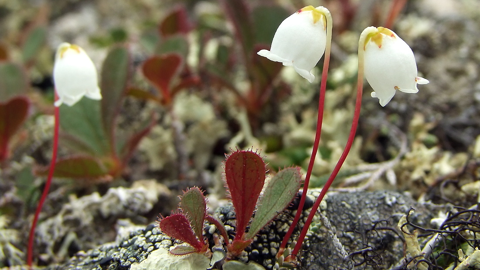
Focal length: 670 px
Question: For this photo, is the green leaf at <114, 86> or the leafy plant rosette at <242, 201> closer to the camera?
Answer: the leafy plant rosette

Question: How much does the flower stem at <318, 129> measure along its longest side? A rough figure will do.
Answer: roughly 1 inch

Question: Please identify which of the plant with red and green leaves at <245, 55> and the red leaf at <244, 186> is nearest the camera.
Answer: the red leaf

